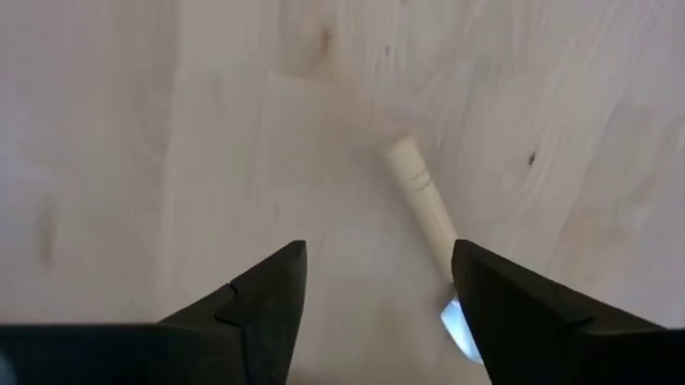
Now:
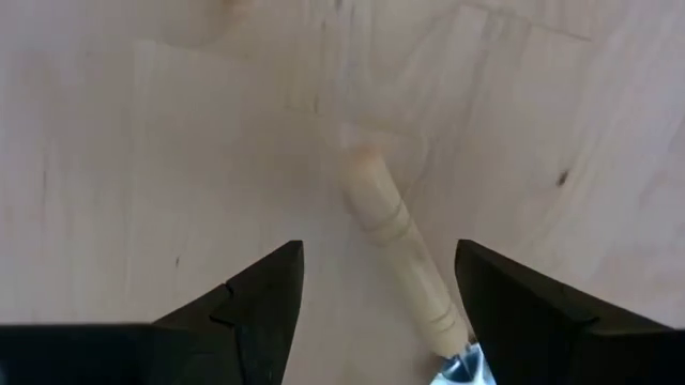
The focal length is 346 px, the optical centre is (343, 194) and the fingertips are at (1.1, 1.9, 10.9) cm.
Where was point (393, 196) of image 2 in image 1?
[420, 163]
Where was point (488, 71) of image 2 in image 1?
[477, 92]
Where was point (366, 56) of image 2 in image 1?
[403, 80]
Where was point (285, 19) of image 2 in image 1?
[355, 61]
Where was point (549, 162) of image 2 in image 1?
[520, 148]
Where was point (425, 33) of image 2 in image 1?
[438, 69]
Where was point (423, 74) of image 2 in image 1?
[437, 93]
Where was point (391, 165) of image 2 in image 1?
[419, 144]
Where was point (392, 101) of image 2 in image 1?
[418, 107]
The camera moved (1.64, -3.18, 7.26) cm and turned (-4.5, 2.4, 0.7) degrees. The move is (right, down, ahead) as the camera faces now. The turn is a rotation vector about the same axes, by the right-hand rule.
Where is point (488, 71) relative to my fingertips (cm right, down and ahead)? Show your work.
Match in image 1: (477, 92)
Lens distortion: small
Corrected for the turn = (477, 92) rotated by (4.5, -2.4, -0.7) degrees = (462, 62)
Disparity in x = 462 − 488 = -26 px
Pixels from centre = 462 − 343 = 119 px
Depth = (focal length × move right − pixels from centre × move ahead) ÷ disparity = (346 × 1.64 − 119 × 7.26) ÷ (-26) = (567.44 − 863.94) ÷ (-26) = -296.5 ÷ (-26) = 11.4 cm
Right of the camera = (x − centre x) × depth ÷ focal length = (488 − 343) × 11.4 ÷ 346 = 4.8 cm
Down from the camera = (y − centre y) × depth ÷ focal length = (71 − 194) × 11.4 ÷ 346 = -4.1 cm
Offset = (right, down, depth) − fingertips = (4.8, -4.1, 11.4) − (1.1, 1.9, 10.9) = (3.7, -6.0, 0.5) cm
Between the fingers? no
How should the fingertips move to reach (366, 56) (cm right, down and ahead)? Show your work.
Match in image 1: (403, 80)
Lens distortion: small
Corrected for the turn = (403, 80) rotated by (4.5, -2.4, -0.7) degrees = (388, 49)
Disparity in x = 388 − 366 = 22 px
Pixels from centre = 388 − 343 = 45 px
Depth = (focal length × move right − pixels from centre × move ahead) ÷ disparity = (346 × 1.64 − 45 × 7.26) ÷ 22 = (567.44 − 326.7) ÷ 22 = 240.74 ÷ 22 = 10.9 cm
Right of the camera = (x − centre x) × depth ÷ focal length = (366 − 343) × 10.9 ÷ 346 = 0.7 cm
Down from the camera = (y − centre y) × depth ÷ focal length = (56 − 194) × 10.9 ÷ 346 = -4.3 cm
Offset = (right, down, depth) − fingertips = (0.7, -4.3, 10.9) − (1.1, 1.9, 10.9) = (-0.4, -6.2, 0.0) cm
Between the fingers? no
